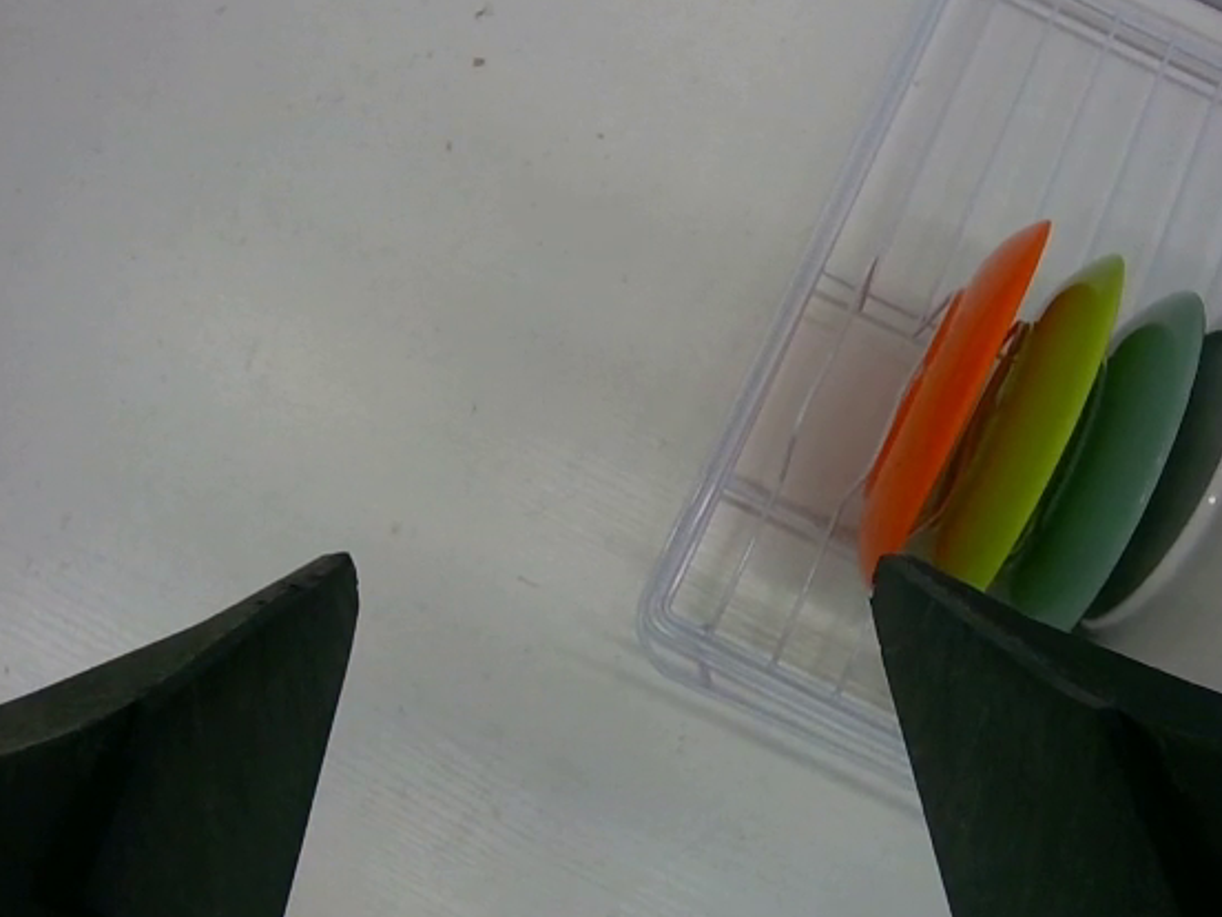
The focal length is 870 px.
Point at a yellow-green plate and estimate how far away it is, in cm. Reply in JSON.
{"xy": [1034, 408], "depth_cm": 27.1}
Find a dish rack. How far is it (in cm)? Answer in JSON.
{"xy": [1068, 91], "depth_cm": 43.7}
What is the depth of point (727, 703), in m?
0.38
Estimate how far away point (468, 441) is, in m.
0.39
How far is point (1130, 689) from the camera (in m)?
0.09
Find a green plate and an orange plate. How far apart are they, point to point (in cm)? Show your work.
Green plate: pixel (1063, 563), depth ≈ 27.6 cm
Orange plate: pixel (939, 402), depth ≈ 27.2 cm
Difference in the image plane ≈ 6.6 cm
Depth difference = 27.6 - 27.2 = 0.4 cm
Straight-line distance = √(difference in the image plane² + depth difference²) = √(6.6² + 0.4²) = 6.6 cm
